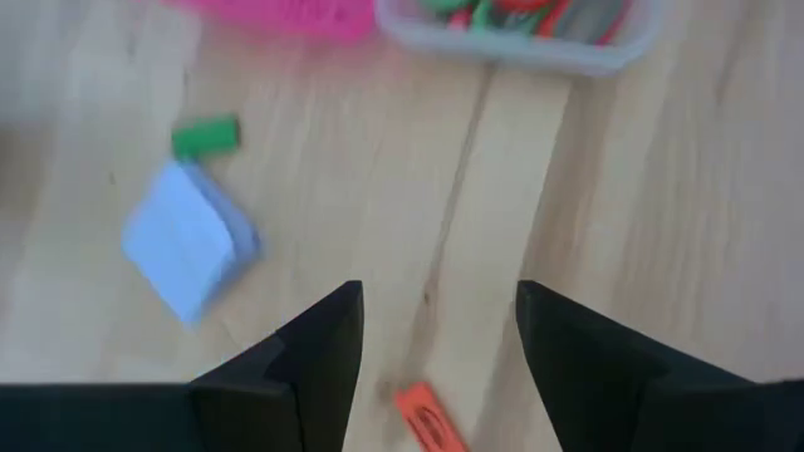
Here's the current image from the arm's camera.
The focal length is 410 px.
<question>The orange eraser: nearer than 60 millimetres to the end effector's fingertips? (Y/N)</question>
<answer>N</answer>
